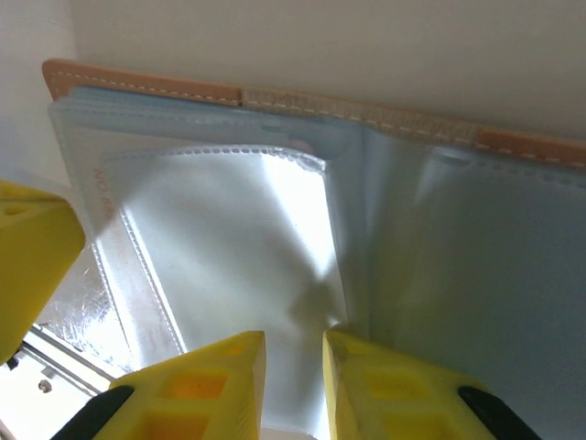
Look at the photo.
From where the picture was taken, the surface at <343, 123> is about 2.6 inches away.
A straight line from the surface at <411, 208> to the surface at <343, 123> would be 0.8 inches long.
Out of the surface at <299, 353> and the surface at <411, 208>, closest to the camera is the surface at <411, 208>.
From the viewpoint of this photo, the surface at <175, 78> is 3.1 inches away.
